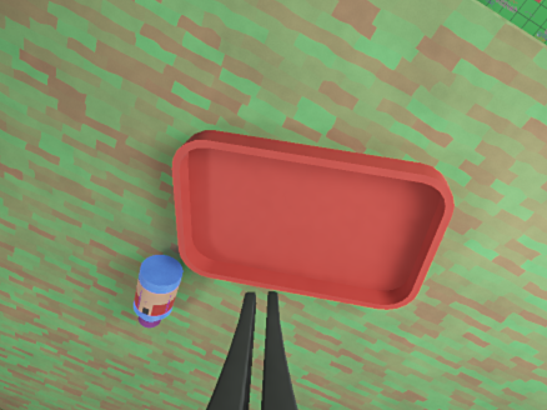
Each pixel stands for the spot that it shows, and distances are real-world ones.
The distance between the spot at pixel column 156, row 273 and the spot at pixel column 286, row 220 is 17.1cm.
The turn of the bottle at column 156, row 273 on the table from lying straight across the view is 70°.
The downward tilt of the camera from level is 56°.
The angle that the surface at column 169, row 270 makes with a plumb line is 0°.
